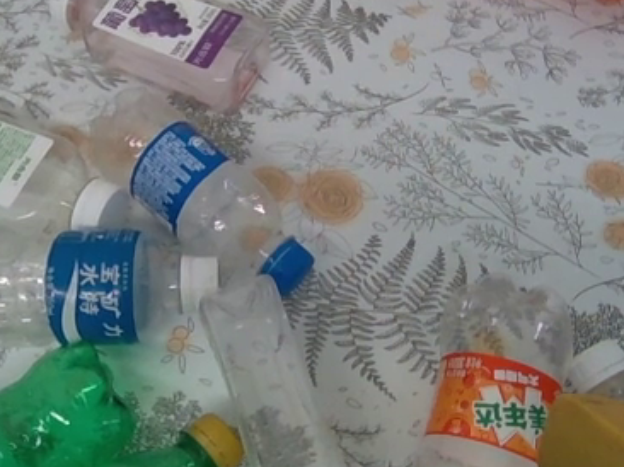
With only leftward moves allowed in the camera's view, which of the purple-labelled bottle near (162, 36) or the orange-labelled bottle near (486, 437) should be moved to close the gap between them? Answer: The orange-labelled bottle.
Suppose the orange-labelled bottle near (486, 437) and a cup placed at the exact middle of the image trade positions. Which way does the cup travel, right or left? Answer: Right.
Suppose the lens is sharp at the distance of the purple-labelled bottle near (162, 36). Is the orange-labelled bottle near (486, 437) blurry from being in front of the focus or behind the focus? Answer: In front of the focus.
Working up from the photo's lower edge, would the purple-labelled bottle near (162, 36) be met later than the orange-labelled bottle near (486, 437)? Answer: Yes.
